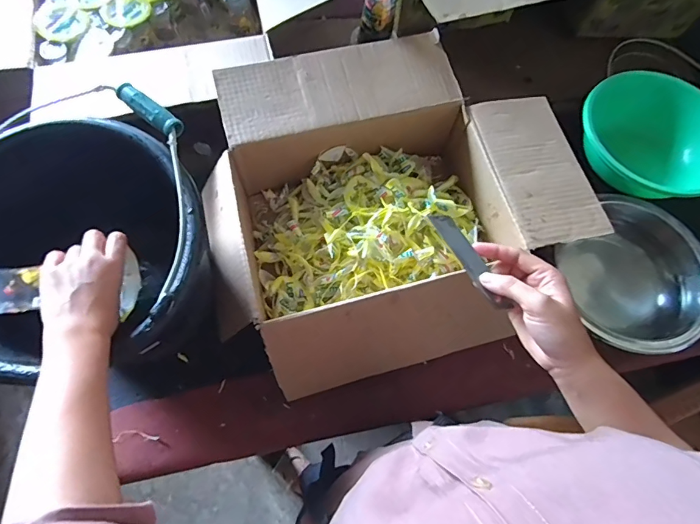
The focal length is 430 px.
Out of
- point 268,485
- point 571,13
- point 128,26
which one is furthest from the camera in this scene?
point 268,485

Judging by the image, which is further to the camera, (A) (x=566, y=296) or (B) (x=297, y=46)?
(B) (x=297, y=46)

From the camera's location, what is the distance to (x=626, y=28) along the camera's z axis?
85.3 centimetres

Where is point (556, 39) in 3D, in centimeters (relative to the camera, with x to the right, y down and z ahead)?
(38.5, -41.7, 80.7)

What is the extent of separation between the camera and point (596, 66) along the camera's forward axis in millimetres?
837

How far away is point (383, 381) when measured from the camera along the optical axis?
2.024 ft

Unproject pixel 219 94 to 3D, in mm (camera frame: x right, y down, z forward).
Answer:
(-177, -226, 573)

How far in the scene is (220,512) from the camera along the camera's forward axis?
112.0cm

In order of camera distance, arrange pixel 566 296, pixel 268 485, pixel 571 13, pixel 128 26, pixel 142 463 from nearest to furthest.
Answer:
pixel 566 296
pixel 142 463
pixel 128 26
pixel 571 13
pixel 268 485

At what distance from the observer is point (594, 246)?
66.9cm

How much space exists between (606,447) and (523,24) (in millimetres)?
770

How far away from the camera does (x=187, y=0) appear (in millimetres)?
693

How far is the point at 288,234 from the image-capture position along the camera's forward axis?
0.606 m

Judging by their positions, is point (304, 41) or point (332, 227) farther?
point (304, 41)

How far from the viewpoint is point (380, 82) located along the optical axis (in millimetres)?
605

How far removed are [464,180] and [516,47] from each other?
34.5 centimetres

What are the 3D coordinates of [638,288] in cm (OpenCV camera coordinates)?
(41.8, 3.7, 63.8)

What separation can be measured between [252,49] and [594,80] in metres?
0.656

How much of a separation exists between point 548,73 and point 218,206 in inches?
26.31

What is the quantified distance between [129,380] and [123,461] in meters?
0.099

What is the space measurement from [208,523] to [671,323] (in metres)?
1.111

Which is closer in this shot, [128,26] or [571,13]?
[128,26]

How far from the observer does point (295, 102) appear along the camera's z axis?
23.01 inches
